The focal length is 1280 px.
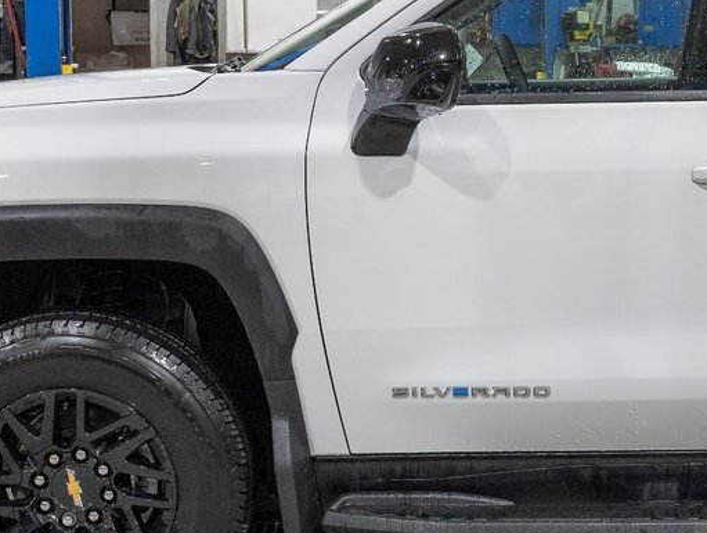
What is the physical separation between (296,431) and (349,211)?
492 mm

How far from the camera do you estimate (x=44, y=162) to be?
2.72m

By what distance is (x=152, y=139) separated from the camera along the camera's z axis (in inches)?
107

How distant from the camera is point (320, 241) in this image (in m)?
2.69

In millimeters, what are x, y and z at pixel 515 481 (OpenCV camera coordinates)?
(352, 466, 2772)

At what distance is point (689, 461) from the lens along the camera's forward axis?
9.09 ft

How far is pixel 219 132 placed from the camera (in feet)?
8.93

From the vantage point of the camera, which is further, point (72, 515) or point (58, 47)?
point (58, 47)

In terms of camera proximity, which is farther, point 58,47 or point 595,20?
point 58,47

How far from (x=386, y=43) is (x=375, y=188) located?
315mm

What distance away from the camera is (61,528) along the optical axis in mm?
2873

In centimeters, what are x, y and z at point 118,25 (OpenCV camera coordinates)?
(-251, -257, 1363)

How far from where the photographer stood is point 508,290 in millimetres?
2680

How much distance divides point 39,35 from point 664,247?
16.1 feet

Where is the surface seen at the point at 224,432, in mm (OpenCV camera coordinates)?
(-279, 360, 2774)

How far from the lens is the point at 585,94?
2.71 m

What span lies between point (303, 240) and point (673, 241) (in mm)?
772

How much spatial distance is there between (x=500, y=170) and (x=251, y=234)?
539 mm

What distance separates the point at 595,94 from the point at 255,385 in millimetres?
1057

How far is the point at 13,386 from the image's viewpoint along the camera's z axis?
2.78 metres
